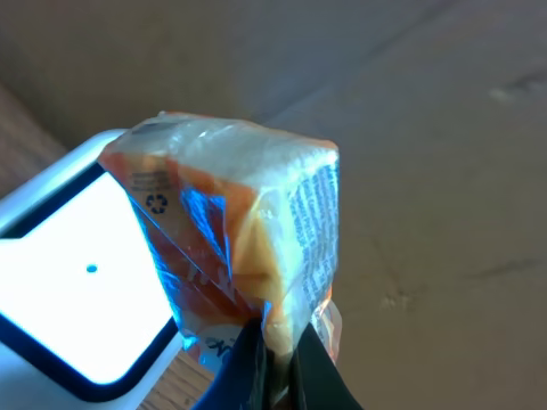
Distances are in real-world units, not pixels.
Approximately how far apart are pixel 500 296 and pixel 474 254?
0.122 ft

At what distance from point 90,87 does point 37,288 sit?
13.9 centimetres

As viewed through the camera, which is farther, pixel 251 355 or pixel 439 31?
pixel 439 31

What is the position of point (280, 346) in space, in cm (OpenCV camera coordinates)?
(0.2, 3.0, 7.7)

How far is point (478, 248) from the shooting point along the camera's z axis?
0.201 metres

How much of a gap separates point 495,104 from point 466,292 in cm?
11.8

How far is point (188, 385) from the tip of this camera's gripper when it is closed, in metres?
0.164

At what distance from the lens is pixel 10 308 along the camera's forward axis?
0.393 feet

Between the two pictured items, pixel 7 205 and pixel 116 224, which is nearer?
pixel 7 205

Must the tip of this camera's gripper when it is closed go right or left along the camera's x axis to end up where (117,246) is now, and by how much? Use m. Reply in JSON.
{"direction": "left", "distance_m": 0.062}

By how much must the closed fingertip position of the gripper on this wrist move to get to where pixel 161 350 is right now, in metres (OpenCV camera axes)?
(-0.047, 0.023, 0.052)

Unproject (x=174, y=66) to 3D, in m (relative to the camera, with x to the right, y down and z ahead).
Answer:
(-0.052, -0.073, 0.195)

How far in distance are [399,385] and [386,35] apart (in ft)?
0.864

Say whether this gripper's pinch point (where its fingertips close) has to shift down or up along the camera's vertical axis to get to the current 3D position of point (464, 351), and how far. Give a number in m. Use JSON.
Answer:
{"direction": "down", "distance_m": 0.067}

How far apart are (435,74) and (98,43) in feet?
0.571

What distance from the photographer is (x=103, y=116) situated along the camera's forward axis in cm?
23.0

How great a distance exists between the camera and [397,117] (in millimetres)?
174

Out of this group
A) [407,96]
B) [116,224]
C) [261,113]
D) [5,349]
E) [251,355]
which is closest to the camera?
[251,355]

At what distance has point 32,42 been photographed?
21.5 centimetres

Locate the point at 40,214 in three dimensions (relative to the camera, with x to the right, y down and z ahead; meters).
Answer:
(-0.080, 0.003, 0.129)

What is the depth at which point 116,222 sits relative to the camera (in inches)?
5.70

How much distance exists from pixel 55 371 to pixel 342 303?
180 mm

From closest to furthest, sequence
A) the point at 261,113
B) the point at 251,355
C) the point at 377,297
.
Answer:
the point at 251,355 → the point at 261,113 → the point at 377,297

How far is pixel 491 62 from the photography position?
14.9 cm

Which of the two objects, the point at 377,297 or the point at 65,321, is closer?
the point at 65,321

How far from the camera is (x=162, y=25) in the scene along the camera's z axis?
184mm

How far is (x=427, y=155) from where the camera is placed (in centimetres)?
18.0
